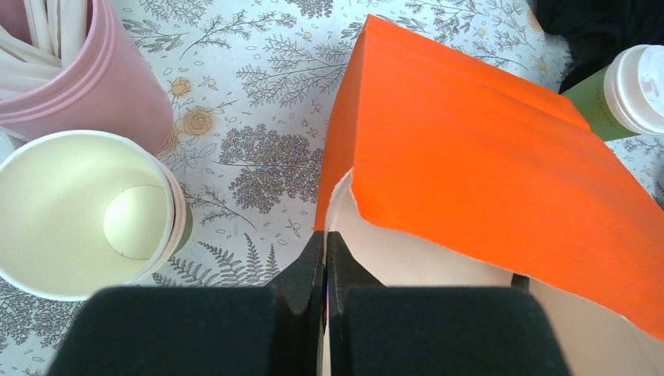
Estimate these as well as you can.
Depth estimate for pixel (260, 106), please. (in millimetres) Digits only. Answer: 347
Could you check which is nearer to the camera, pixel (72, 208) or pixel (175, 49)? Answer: pixel (72, 208)
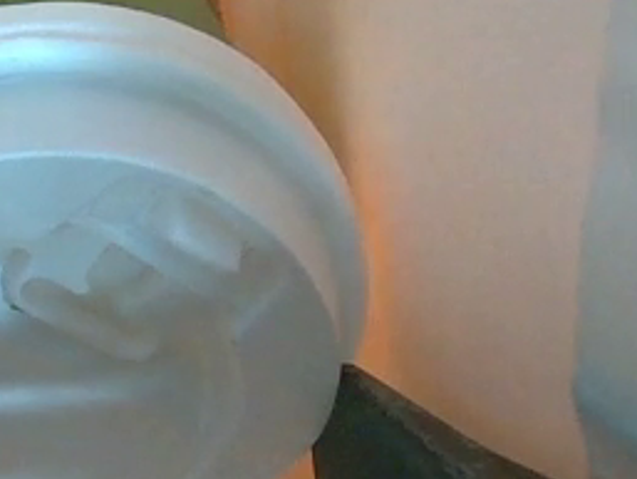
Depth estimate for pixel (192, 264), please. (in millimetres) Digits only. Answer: 128
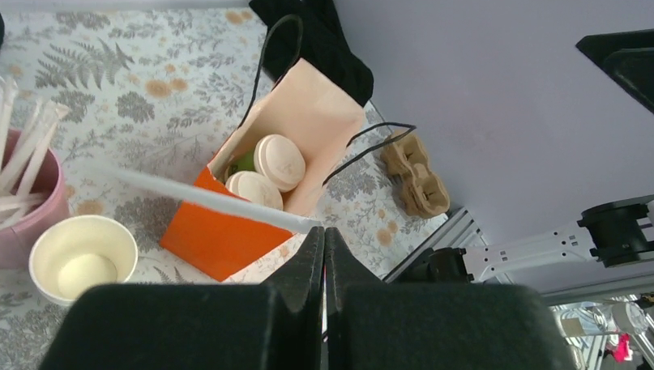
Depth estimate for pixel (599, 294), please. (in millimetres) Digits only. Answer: 747
